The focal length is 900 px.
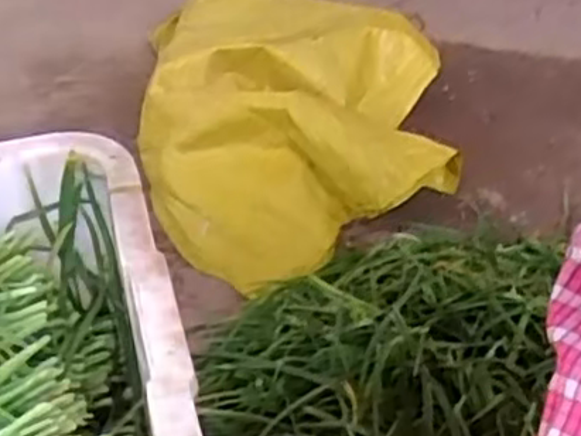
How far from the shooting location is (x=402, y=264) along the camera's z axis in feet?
3.356

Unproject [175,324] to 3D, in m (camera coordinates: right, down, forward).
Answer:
(-0.071, 0.066, 0.555)

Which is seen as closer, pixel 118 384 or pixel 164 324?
pixel 164 324

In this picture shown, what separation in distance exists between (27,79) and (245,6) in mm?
409

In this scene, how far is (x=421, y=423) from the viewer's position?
2.650 feet

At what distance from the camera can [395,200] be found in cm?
116.8

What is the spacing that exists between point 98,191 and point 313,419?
299mm

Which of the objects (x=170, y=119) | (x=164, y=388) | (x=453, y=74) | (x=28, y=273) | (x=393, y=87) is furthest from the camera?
(x=453, y=74)

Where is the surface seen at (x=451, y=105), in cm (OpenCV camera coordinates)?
(25.5, -17.8, 143.1)

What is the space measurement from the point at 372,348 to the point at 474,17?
3.218 feet

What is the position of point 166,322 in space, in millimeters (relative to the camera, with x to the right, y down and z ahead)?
(-77, 65, 558)

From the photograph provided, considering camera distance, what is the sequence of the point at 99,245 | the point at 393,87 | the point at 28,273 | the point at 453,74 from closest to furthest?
the point at 28,273 < the point at 99,245 < the point at 393,87 < the point at 453,74

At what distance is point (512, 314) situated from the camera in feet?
2.887

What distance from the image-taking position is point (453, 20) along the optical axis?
1.677 meters

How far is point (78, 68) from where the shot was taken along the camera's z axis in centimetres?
159.7

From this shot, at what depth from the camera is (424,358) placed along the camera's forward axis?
34.25 inches

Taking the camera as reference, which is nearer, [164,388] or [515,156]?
[164,388]

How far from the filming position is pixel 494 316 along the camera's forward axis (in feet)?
2.884

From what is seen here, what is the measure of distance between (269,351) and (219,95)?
404mm

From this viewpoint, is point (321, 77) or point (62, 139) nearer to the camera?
point (62, 139)

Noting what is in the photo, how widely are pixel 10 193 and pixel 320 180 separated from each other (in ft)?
1.785

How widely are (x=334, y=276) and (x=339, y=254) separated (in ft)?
0.362

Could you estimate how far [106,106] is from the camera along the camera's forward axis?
1552mm
